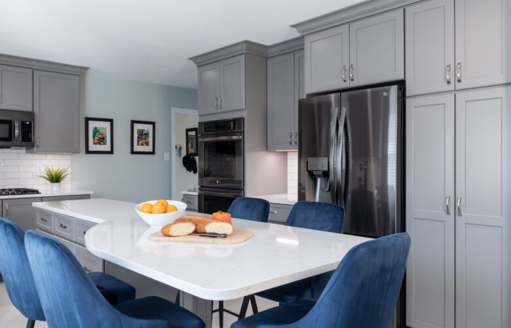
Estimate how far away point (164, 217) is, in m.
2.008
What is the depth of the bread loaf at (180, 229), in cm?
172.9
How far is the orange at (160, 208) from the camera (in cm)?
201.0
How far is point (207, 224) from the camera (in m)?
1.756
